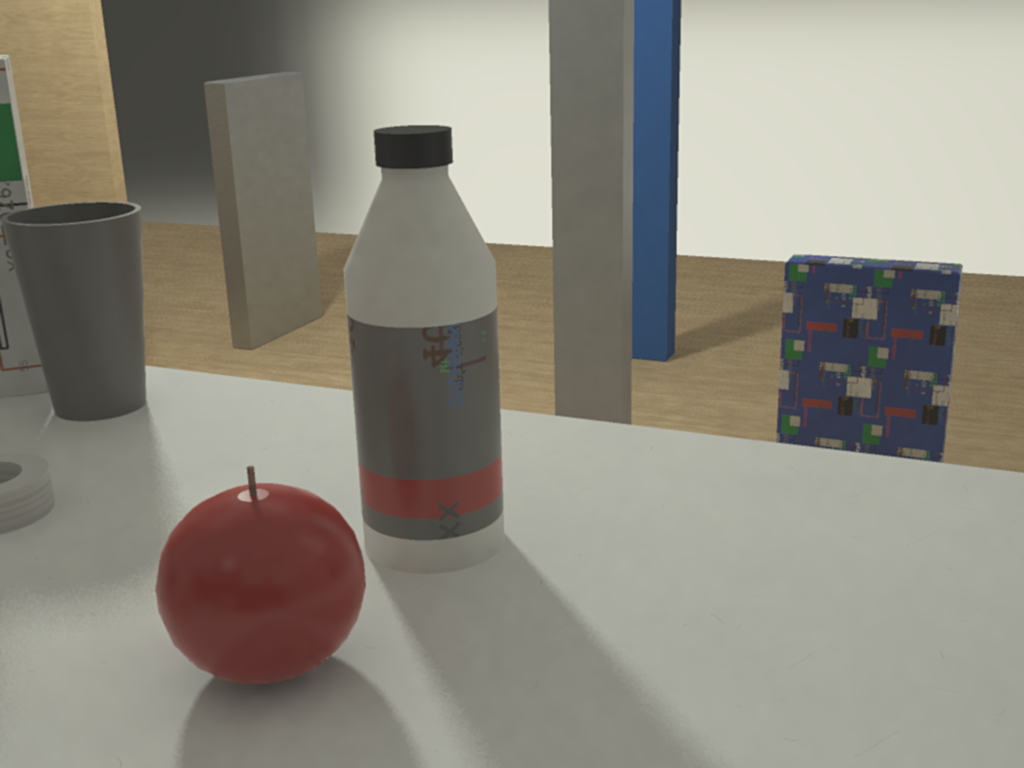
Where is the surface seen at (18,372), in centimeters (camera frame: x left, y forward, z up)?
(29.5, 69.5, 0.7)

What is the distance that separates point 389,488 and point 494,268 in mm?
97

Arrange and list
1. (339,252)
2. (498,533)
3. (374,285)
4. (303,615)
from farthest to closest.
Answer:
(339,252) → (498,533) → (374,285) → (303,615)

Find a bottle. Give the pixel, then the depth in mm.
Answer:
(424, 364), 443 mm

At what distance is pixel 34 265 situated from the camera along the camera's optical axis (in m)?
0.62

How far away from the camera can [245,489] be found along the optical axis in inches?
15.60

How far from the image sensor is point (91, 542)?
19.98 inches

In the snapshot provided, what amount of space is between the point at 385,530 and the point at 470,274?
0.366 ft

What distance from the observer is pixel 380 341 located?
44.4cm

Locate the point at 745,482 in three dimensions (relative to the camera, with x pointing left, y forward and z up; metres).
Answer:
(-0.110, 0.549, -0.047)

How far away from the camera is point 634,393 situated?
133.43 inches

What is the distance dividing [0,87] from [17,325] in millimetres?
137

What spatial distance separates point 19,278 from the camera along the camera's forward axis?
0.63m

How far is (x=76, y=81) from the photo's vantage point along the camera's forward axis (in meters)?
3.11

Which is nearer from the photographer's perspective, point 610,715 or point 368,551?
point 610,715

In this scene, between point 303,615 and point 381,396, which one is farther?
point 381,396

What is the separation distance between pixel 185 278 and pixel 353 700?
4.78m

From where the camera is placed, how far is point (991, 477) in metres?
0.55
